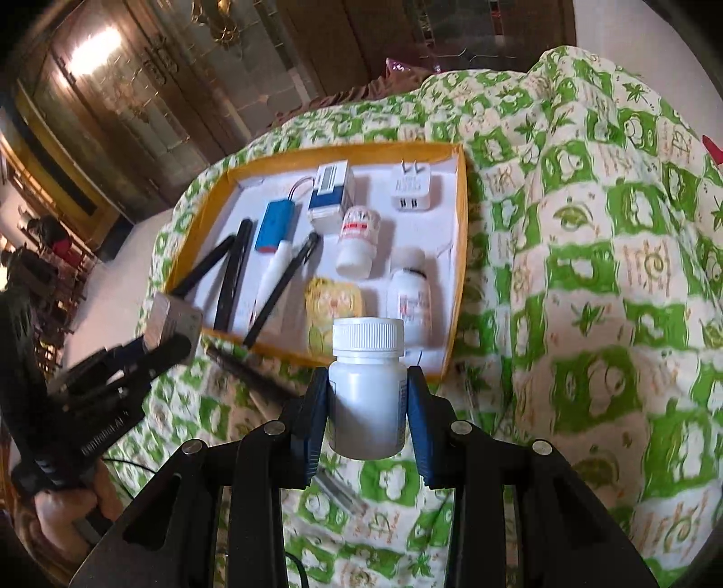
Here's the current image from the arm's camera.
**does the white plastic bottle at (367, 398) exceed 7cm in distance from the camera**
Yes.

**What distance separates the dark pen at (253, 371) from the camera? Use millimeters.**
It's about 235mm away.

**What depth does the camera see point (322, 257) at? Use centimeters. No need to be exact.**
Looks like 27cm.

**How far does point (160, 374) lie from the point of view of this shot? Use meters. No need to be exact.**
Somewhere near 0.14m.

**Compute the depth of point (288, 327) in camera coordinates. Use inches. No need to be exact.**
10in.

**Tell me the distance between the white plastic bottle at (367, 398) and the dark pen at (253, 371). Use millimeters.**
Straight line: 171mm.

